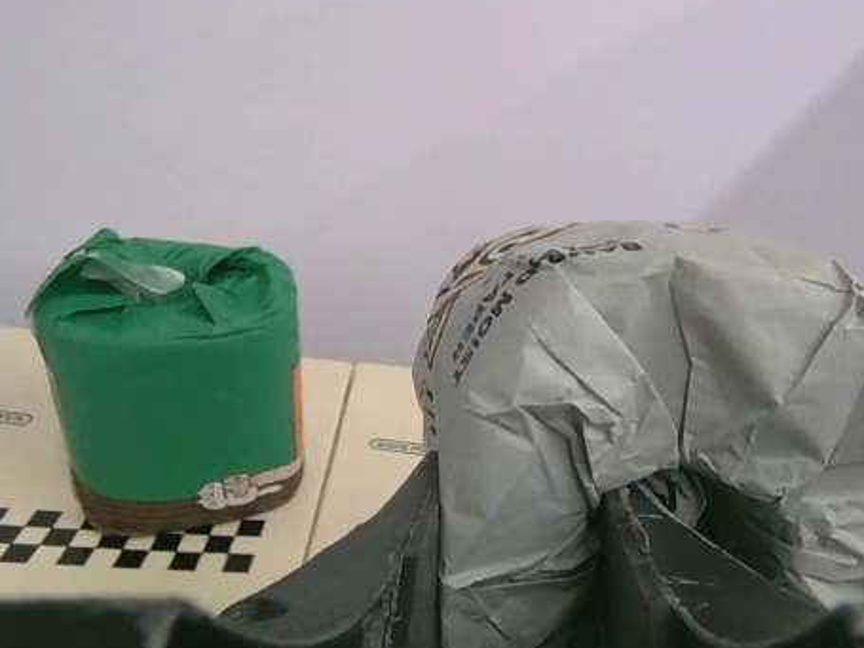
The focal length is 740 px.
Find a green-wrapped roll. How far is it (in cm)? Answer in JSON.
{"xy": [166, 339], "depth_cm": 31.2}
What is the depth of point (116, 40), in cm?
46.5
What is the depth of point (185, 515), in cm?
36.0
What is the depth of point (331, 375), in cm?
50.7
